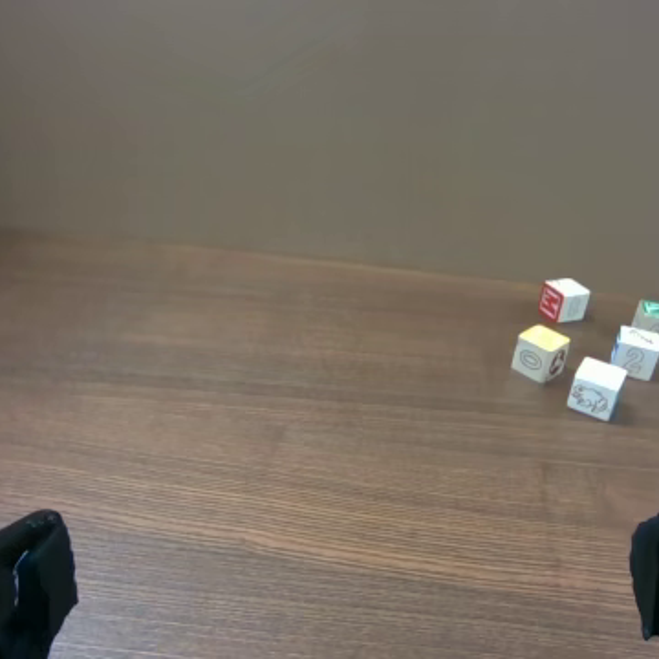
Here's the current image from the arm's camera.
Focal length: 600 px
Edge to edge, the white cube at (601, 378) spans three centimetres.
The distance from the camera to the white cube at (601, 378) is forty-one centimetres.
